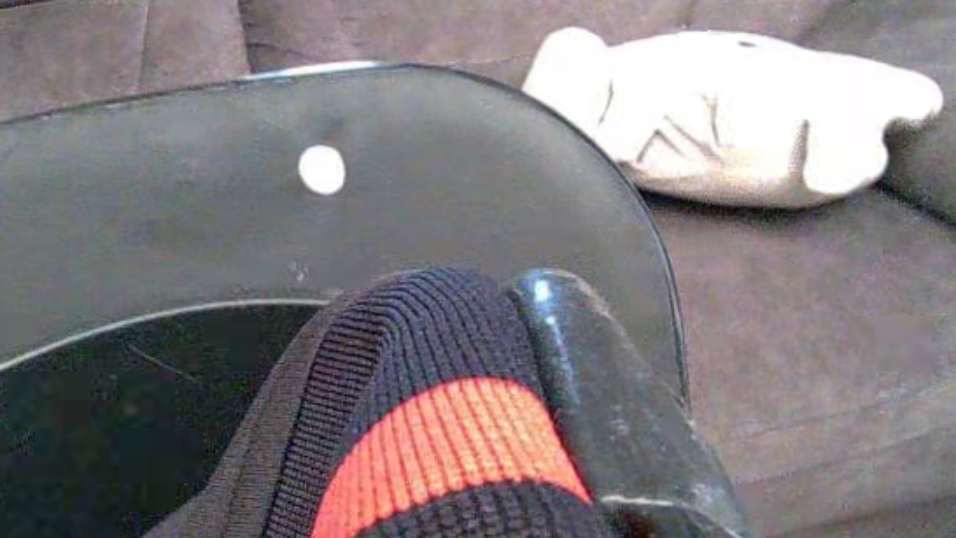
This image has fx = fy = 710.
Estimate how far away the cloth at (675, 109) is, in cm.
69.6
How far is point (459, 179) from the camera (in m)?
0.32
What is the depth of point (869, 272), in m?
0.66
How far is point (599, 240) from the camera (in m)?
0.32
